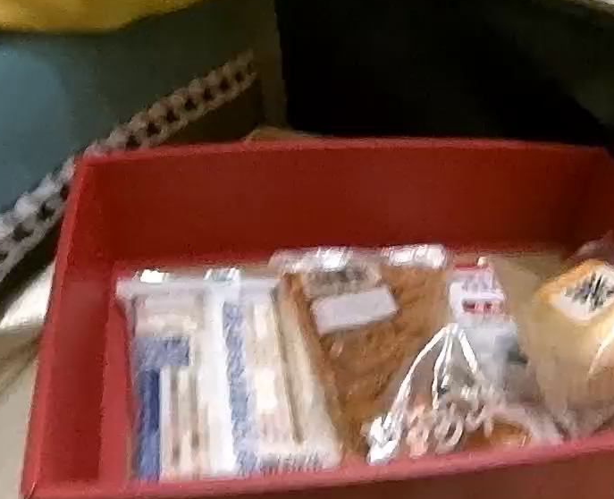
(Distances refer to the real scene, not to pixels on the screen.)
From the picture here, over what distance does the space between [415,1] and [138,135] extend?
174 mm

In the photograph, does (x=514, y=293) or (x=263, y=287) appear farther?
(x=514, y=293)

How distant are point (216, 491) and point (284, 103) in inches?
13.59

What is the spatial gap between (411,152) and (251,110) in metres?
0.16

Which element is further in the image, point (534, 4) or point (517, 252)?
point (517, 252)

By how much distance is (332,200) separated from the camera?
346 millimetres

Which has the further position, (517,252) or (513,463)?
(517,252)

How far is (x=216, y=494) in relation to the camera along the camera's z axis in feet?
0.59

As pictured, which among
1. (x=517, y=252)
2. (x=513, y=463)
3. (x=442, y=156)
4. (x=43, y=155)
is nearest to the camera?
(x=513, y=463)

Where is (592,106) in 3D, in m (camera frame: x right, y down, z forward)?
(0.156, -0.083, 0.338)

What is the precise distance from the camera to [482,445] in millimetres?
242

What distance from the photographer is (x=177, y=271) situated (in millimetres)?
344

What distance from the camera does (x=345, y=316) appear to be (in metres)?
0.29

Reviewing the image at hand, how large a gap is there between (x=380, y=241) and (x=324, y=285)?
0.07 metres

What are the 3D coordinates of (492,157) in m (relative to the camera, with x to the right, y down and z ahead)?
(0.098, -0.051, 0.343)

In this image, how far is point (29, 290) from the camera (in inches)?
12.32

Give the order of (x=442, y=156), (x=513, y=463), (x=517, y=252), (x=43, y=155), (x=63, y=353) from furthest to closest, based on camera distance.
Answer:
(x=517, y=252), (x=442, y=156), (x=43, y=155), (x=63, y=353), (x=513, y=463)

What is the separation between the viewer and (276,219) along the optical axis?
1.141 ft

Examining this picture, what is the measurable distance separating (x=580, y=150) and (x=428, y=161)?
0.294 feet

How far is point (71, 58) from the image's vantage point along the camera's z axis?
312mm

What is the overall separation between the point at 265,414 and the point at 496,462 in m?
0.10

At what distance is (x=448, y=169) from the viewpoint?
0.34 metres

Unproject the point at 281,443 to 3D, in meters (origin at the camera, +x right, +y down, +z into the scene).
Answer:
(-0.009, 0.073, 0.246)
